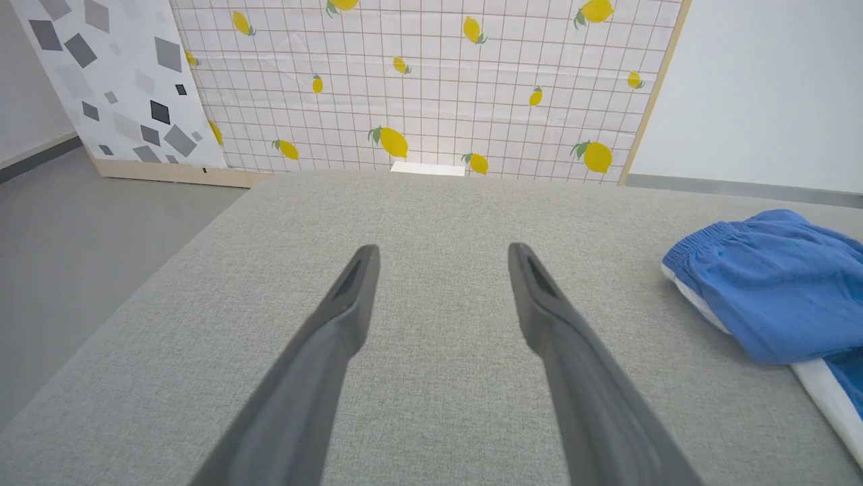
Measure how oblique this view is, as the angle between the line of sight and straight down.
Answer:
49 degrees.
